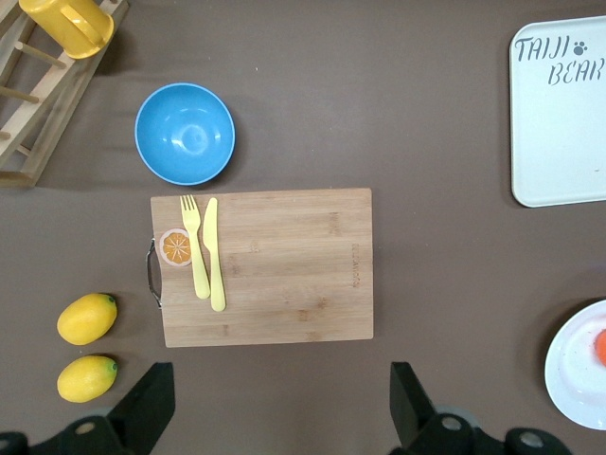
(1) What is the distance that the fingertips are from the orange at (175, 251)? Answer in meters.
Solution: About 0.433 m.
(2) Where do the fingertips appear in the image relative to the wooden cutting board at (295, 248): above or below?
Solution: Below.
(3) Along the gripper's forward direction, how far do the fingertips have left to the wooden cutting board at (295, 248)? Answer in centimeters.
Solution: About 39.5 cm.
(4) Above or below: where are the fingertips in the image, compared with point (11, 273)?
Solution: Below.
